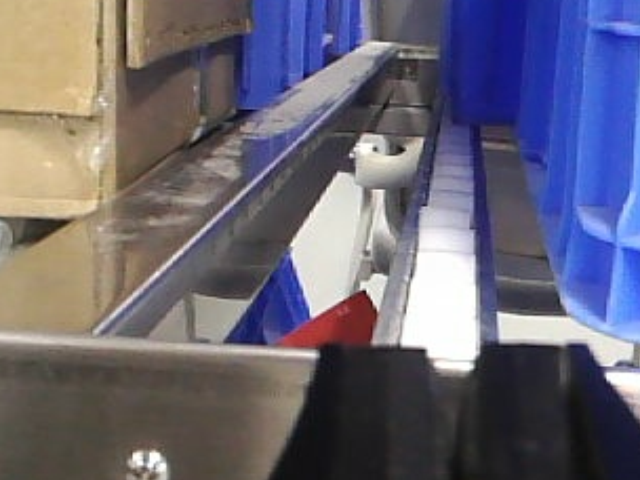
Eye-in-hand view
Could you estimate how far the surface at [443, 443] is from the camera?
It's 0.096 m away.
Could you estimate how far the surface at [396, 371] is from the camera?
It's 0.105 m away.
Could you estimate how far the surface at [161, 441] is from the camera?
It's 0.224 m away.
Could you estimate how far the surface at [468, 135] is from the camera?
It's 0.629 m away.
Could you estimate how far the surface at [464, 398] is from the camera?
It's 0.103 m away.
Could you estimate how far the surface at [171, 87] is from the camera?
It's 0.467 m away.
